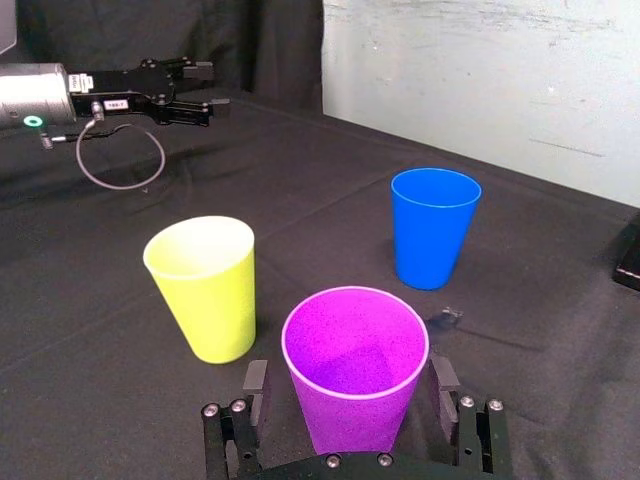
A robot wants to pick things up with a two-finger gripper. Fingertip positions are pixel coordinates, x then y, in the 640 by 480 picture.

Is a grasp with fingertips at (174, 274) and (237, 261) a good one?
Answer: No

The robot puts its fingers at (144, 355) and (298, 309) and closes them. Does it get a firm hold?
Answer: No

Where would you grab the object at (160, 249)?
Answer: [[138, 300], [274, 266]]

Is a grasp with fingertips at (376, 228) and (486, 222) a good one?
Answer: Yes

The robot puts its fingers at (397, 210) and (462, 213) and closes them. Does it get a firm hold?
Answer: No

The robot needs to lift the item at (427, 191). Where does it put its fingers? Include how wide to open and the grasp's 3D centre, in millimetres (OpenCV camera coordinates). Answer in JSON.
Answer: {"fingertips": [[375, 213], [488, 228]], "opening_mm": 85, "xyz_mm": [82, -20, 303]}

